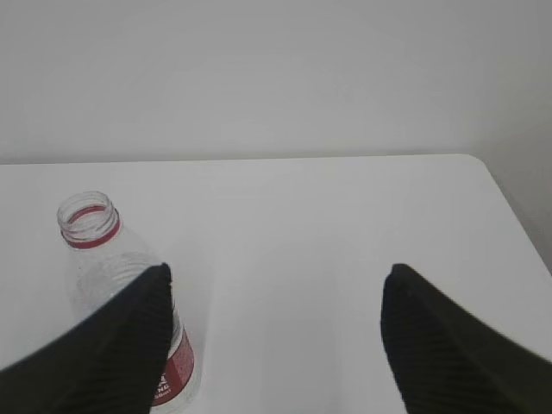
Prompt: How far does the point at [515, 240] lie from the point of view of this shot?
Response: 488 mm.

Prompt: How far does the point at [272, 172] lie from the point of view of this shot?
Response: 592 mm.

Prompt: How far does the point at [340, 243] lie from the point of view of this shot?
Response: 492 mm.

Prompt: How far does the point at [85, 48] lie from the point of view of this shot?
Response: 514 mm.

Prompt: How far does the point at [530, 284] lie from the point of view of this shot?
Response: 444 mm.

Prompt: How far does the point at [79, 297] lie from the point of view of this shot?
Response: 256 mm.

